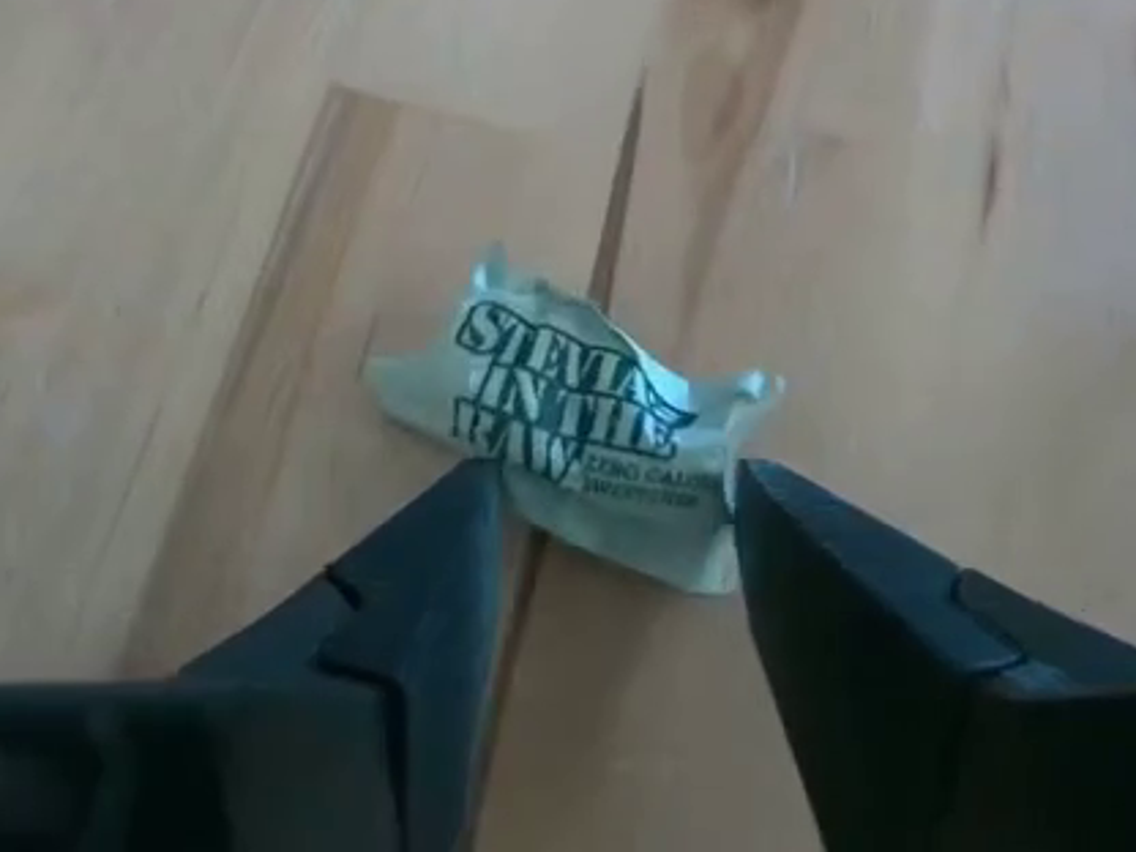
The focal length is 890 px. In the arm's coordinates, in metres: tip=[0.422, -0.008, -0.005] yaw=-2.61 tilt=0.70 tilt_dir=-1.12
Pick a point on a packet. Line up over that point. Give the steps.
Packet: pixel (626, 512)
Spot straight below the gripper: (638, 509)
Error right in the picture ≈ -0.001 m
Error up in the picture ≈ 0.000 m
Picture right, in the arm's axes = (cos(yaw), sin(yaw)) = (cos(-2.61), sin(-2.61)) = (-0.862, -0.507)
Picture up, in the arm's axes = (-sin(yaw), cos(yaw)) = (0.507, -0.862)
Move = error right · picture right + error up · picture up = -0.001 · (-0.862, -0.507) + 0.000 · (0.507, -0.862) = (0.001, 0.001) m
Target = tip + move = (0.422, -0.008) + (0.001, 0.001) = (0.423, -0.007) m
Distance to move = √(0.001² + 0.001²) = 0.001 m
Already lined up (within 0.02 m)? 0.001 < 0.02, so yes
